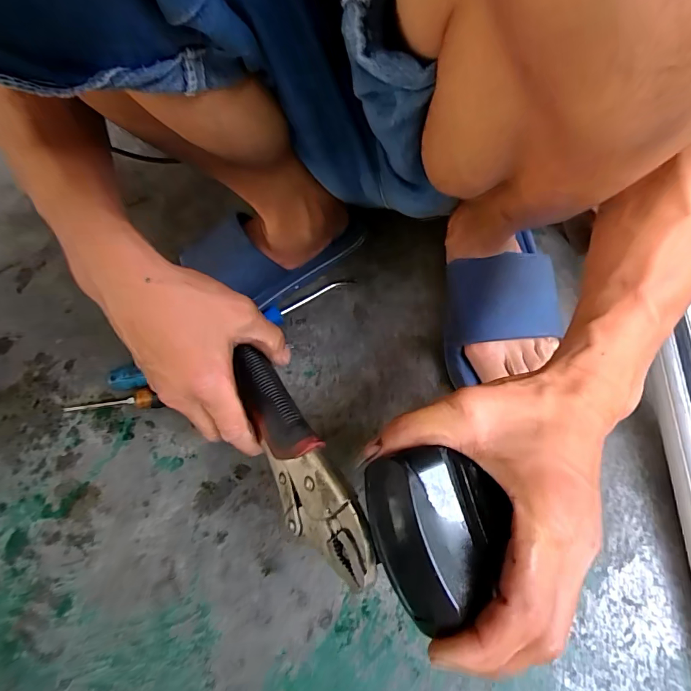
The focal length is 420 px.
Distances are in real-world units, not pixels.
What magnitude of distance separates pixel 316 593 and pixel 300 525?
140mm

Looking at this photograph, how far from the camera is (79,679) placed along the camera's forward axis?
35.2 cm

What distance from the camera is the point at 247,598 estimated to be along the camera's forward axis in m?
0.370

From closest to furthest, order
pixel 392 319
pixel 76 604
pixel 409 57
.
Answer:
1. pixel 409 57
2. pixel 76 604
3. pixel 392 319

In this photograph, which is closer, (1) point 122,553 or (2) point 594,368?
(2) point 594,368

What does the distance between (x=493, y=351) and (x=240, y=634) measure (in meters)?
0.343

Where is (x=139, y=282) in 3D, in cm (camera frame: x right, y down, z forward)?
(-12.4, -3.8, 25.4)

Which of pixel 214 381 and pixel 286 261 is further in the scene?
pixel 286 261

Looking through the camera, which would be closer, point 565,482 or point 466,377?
point 565,482

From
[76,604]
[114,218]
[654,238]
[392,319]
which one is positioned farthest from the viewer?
[392,319]

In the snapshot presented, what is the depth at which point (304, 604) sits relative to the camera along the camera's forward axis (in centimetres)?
36.4

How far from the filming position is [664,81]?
105 millimetres

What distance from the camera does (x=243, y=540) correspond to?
15.44 inches

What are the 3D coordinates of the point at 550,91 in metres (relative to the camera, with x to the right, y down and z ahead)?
(0.064, -0.079, 0.126)

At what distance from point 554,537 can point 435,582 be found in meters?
0.053

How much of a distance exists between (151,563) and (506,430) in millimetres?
352

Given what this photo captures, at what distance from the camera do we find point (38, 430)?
1.507ft

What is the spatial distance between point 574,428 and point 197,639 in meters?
0.351

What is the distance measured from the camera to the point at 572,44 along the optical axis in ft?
0.345

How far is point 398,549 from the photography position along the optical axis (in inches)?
7.76

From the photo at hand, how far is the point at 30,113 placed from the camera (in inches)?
10.00

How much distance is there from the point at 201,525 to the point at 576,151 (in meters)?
0.411

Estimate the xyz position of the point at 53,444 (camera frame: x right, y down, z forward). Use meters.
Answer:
(-0.309, 0.105, 0.452)
